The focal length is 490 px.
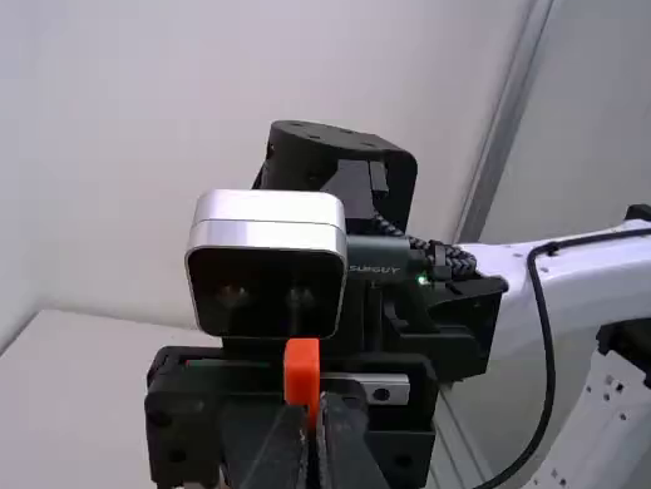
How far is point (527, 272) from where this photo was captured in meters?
0.317

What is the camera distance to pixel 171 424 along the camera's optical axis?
0.522 ft

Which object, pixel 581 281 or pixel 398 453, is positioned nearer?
pixel 398 453

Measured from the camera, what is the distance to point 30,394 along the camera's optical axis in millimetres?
733

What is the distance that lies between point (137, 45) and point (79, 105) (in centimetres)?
14.5

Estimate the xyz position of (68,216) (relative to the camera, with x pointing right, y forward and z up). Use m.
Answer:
(-0.475, 0.885, 0.052)

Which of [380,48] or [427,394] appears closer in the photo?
[427,394]

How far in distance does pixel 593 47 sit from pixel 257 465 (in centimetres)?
89.4

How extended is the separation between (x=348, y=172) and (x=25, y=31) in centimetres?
81.5

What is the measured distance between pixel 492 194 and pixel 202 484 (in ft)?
2.761

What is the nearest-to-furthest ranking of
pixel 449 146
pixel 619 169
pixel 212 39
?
pixel 619 169 < pixel 212 39 < pixel 449 146

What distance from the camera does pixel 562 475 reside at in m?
0.448

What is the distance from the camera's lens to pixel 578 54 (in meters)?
0.797

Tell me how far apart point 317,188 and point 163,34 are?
2.339ft

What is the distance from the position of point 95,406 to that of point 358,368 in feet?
2.272

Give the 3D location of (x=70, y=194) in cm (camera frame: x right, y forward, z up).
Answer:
(-46.2, 87.0, 9.0)

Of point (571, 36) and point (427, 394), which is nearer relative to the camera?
point (427, 394)

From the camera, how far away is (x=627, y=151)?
726 millimetres

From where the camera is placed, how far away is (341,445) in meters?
0.071

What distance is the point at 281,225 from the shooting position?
130 mm

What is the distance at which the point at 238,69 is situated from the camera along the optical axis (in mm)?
817

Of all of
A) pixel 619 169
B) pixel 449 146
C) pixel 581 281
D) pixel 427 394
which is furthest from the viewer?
pixel 449 146

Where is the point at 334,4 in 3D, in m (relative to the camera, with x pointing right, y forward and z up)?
(0.014, 0.792, 0.390)
